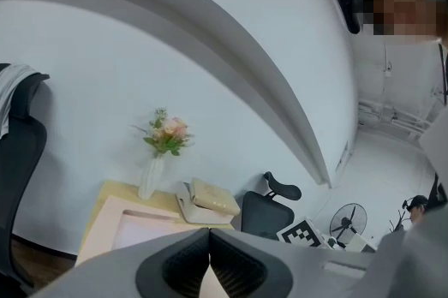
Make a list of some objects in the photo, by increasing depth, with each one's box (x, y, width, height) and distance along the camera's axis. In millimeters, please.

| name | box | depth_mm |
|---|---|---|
| pink flower bouquet | [143, 108, 50, 48] | 395 |
| white flower vase | [138, 154, 26, 46] | 467 |
| white box | [176, 182, 57, 42] | 506 |
| black office chair | [242, 172, 60, 68] | 877 |

